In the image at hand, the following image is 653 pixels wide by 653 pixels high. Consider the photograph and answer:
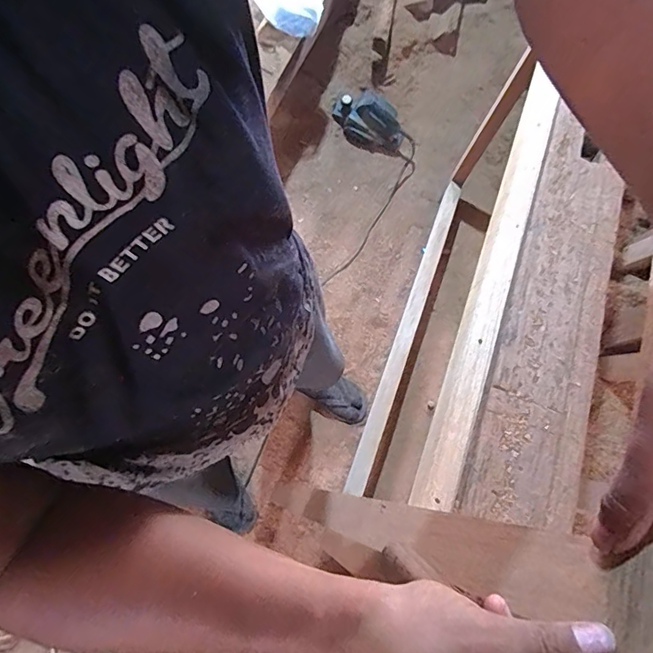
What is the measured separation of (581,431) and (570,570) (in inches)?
14.03

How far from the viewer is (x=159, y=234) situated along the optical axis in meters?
0.244

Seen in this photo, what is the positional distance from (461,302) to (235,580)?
4.303 feet

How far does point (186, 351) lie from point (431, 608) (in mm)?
212

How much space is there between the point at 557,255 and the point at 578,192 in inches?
5.19

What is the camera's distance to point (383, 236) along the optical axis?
5.230 feet

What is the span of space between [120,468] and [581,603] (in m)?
0.385

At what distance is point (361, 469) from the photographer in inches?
46.08

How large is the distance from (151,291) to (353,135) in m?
1.574

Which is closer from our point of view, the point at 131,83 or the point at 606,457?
the point at 131,83

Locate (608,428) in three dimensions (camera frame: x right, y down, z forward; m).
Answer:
(0.646, 0.234, 1.070)

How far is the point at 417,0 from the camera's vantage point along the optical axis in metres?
1.678

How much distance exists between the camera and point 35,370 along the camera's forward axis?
22.6 cm

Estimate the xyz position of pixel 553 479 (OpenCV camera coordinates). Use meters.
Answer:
(0.270, 0.182, 0.557)

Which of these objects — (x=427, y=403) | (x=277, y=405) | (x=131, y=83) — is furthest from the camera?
(x=427, y=403)

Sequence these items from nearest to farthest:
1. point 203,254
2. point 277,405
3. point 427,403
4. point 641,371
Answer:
point 203,254
point 277,405
point 641,371
point 427,403

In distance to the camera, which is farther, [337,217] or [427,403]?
[337,217]

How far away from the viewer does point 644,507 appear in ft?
0.761

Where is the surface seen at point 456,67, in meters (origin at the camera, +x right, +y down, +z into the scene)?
(0.486, -0.969, 1.745)

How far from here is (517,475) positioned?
55.3 cm

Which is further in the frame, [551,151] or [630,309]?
[630,309]

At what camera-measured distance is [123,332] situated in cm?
27.7

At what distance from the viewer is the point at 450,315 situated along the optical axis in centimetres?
149.2
